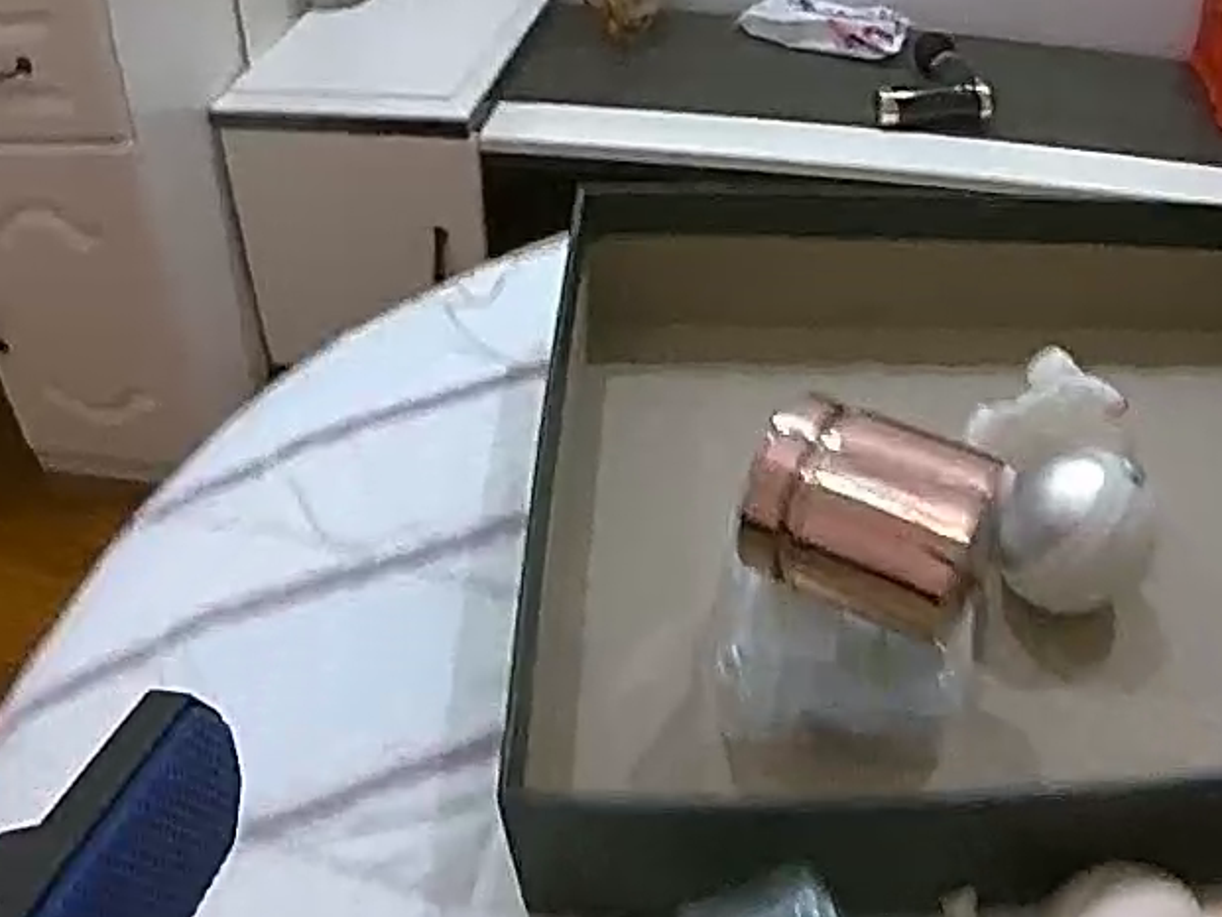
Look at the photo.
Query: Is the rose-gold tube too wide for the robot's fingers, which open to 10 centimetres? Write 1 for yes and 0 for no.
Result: 0
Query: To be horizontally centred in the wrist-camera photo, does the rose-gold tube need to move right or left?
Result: left
